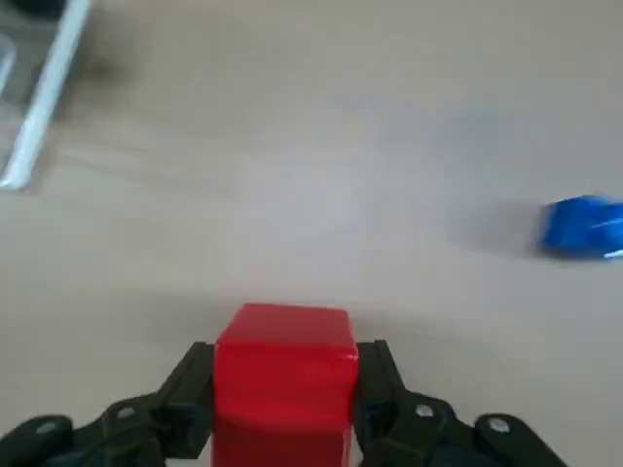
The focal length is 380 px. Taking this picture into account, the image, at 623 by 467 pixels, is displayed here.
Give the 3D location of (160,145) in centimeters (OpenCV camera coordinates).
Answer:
(-10.7, -6.4, 26.0)

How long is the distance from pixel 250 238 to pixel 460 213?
143 millimetres

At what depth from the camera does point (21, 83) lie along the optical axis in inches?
10.33

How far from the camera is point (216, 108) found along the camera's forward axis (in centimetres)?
26.1

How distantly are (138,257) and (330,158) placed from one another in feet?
0.48

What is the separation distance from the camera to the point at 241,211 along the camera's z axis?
10.08 inches

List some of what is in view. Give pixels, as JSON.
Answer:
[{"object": "red wooden cube", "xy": [282, 370]}]

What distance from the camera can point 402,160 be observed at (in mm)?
256

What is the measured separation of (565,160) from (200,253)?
10.09 inches

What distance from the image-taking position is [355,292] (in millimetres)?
251

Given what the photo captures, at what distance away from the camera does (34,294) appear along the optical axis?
255mm

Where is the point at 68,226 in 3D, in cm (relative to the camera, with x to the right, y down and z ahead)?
(-16.9, -0.8, 25.7)

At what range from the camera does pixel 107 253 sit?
0.839ft

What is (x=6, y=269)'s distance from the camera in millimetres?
256

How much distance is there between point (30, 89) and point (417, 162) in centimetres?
27.4
